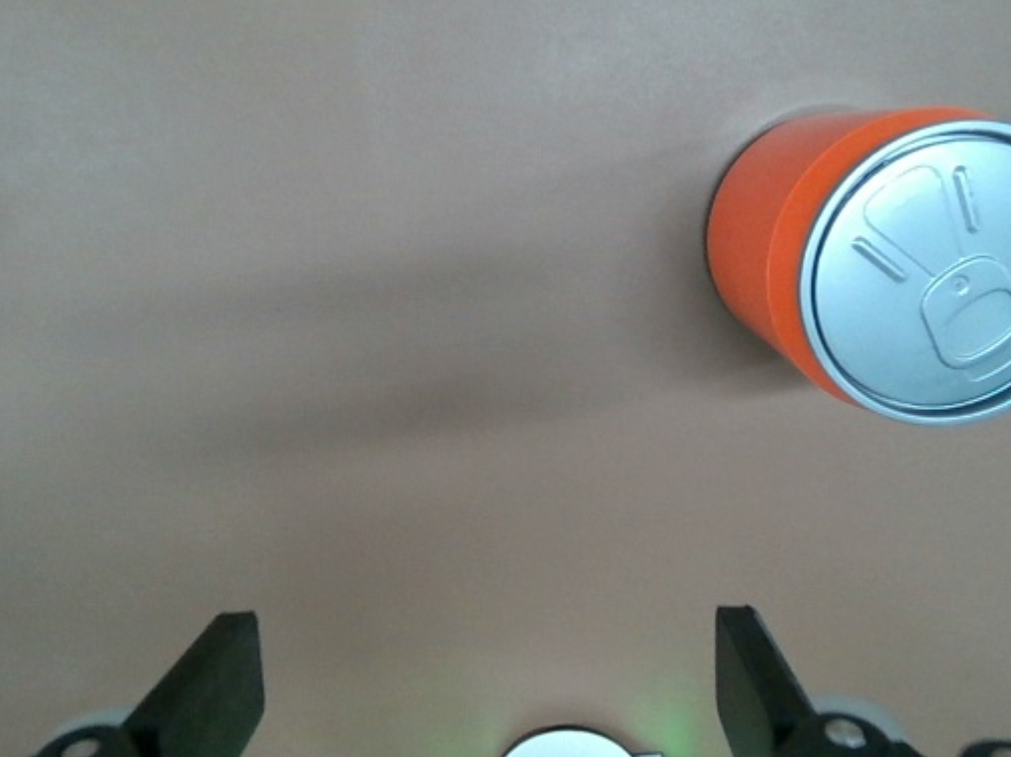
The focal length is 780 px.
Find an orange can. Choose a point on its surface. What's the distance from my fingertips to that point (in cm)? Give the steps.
Where the fingertips would meet: at (489, 620), depth ~ 16.4 cm
Orange can: at (916, 254), depth ~ 41.0 cm
Ahead = object depth - fingertip depth = 41.0 - 16.4 = 24.6 cm
Right of the fingertips ~ 21.1 cm
Down from the fingertips ~ -10.5 cm
Total distance = sqrt(ahead**2 + right**2 + down**2) = sqrt(24.6**2 + 21.1**2 + (-10.5)**2) = 34.1 cm
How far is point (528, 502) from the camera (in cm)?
66.2
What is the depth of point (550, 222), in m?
0.602
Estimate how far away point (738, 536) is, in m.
0.668
